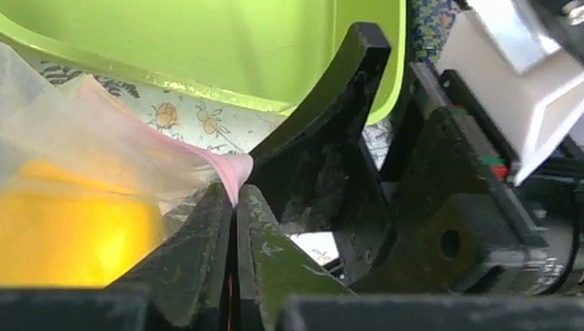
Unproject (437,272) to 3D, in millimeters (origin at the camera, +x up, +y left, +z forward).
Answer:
(-28, -38, 155)

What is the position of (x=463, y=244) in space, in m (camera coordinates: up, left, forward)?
(-0.019, -0.042, 0.147)

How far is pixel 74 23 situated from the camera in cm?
35.8

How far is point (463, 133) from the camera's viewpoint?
0.172 m

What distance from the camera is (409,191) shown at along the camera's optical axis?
0.197 metres

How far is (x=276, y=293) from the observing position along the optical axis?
8.0 cm

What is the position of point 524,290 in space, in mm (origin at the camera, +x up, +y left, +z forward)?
(-31, -58, 150)

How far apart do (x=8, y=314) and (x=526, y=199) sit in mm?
188

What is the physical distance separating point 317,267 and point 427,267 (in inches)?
2.93

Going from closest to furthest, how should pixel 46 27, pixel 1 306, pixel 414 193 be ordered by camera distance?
1. pixel 1 306
2. pixel 414 193
3. pixel 46 27

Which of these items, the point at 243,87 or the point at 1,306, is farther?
the point at 243,87

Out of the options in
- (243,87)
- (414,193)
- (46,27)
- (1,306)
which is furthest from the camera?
(243,87)

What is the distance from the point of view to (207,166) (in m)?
0.147

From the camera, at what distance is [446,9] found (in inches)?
23.47

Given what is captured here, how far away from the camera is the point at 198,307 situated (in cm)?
7.2

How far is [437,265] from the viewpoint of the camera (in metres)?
0.155

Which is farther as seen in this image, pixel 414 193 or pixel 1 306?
pixel 414 193

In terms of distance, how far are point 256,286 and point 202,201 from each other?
0.155 feet

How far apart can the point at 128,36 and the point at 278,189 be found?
0.216 meters

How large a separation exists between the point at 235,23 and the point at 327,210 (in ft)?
0.834

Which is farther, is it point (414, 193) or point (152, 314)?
point (414, 193)

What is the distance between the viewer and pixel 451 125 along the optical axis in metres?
0.175

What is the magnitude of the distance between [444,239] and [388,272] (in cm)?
2.5
